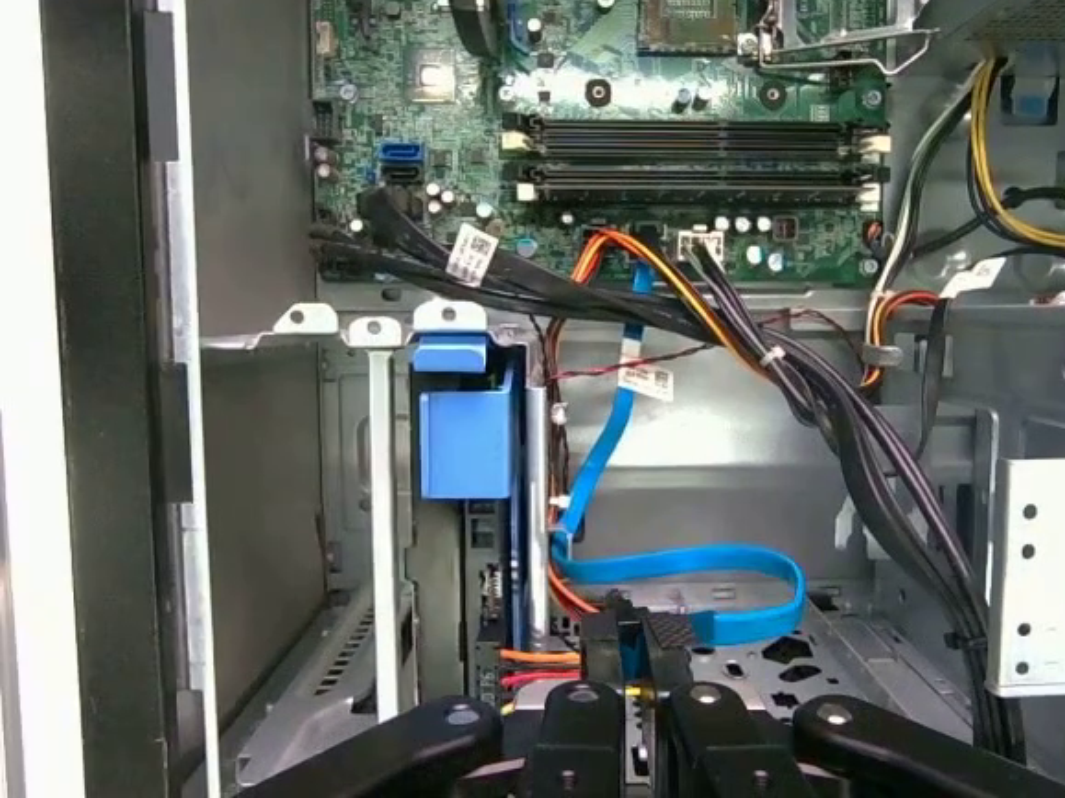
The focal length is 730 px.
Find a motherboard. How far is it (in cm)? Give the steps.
Position in the image: (549, 76)
Edge pixels: (313, 102), (885, 102)
Size in pixels = 885 - 313 = 572 px
Real size: about 24.2 cm
Depth = focal length * real size / size in pixels = 730 * 24.2 / 572 = 30.9 cm
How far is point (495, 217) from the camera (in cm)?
31.1
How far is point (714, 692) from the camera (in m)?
0.115
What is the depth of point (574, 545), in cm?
34.0
